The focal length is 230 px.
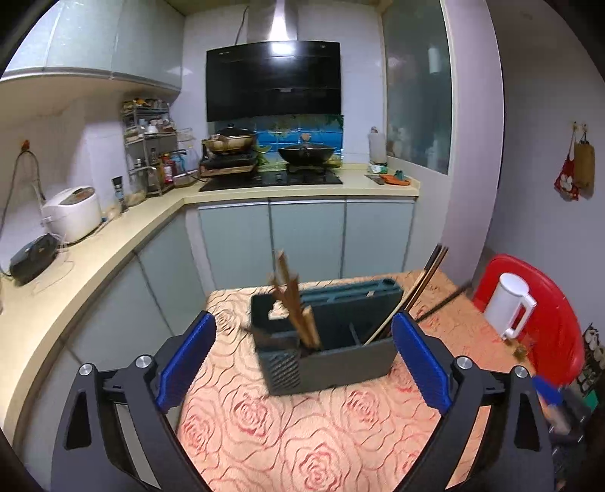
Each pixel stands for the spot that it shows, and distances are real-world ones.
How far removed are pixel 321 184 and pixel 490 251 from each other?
79.89 inches

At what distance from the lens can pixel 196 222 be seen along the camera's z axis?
1.095 meters

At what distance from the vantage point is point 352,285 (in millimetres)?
319

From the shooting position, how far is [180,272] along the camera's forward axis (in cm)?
101.1

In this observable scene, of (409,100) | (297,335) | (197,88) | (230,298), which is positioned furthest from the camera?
(197,88)

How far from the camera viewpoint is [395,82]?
1086mm

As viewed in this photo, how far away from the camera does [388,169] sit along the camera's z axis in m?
1.411

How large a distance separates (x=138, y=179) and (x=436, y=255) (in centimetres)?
141.1

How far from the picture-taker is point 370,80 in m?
1.224

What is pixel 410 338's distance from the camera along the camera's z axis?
91 millimetres

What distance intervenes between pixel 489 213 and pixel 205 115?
69.87 inches

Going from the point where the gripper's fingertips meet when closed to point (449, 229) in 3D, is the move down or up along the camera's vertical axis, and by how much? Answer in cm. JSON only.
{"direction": "up", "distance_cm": 12.7}

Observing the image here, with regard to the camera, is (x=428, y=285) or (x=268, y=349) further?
(x=428, y=285)

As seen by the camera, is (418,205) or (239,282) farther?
(239,282)

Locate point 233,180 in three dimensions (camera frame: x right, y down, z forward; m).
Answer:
(-0.383, -0.394, 1.227)

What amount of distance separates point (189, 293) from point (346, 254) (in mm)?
851

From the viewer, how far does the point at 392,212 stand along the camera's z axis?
1.120 m

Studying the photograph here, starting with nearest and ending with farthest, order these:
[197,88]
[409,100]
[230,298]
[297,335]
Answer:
[297,335] → [230,298] → [409,100] → [197,88]

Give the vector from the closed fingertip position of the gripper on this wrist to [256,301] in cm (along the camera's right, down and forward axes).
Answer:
(-6.1, 3.4, 17.8)

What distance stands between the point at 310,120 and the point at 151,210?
1109mm

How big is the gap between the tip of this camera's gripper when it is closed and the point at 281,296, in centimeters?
5.4

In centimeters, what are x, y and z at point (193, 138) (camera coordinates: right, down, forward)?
(-74.8, -77.6, 134.8)

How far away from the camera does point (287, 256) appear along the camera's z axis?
1214 millimetres

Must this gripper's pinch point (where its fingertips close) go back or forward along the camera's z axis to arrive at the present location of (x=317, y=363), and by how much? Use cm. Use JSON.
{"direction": "forward", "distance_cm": 15.4}

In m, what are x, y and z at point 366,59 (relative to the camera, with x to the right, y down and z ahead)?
(0.445, -1.308, 1.148)

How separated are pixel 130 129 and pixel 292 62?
1019 mm

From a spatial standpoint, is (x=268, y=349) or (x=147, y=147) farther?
(x=147, y=147)
